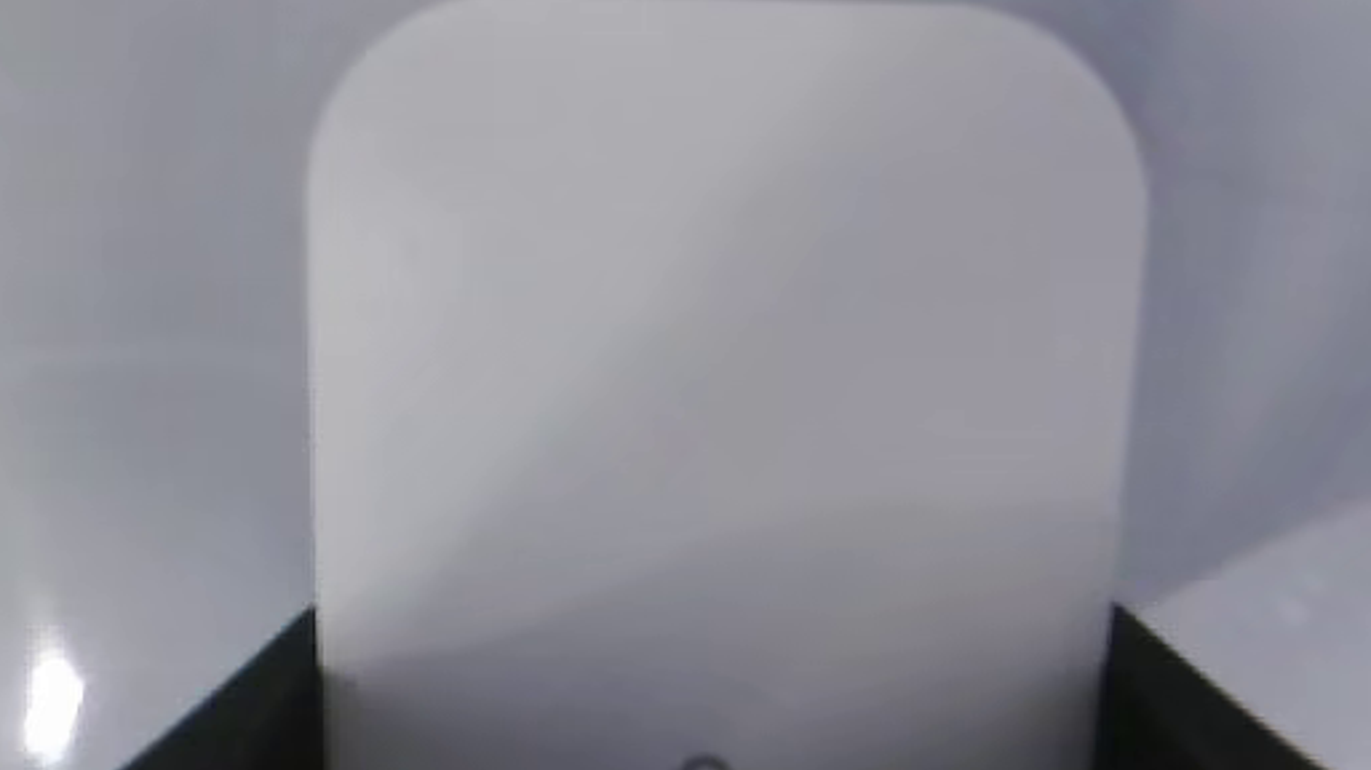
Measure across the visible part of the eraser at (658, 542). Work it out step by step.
True size: about 6.0 cm
Opposite edges: (316, 542), (1118, 542)
Size in pixels = 1118 - 316 = 802 px
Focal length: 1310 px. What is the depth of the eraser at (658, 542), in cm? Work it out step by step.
Depth = focal length * true size / size in pixels = 1310 * 6.0 / 802 = 9.8 cm
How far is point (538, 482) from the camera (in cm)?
9.7
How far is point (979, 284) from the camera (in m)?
0.094
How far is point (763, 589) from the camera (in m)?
0.098
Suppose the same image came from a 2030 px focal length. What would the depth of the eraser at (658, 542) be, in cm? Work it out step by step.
Depth = focal length * true size / size in pixels = 2030 * 6.0 / 802 = 15.2 cm
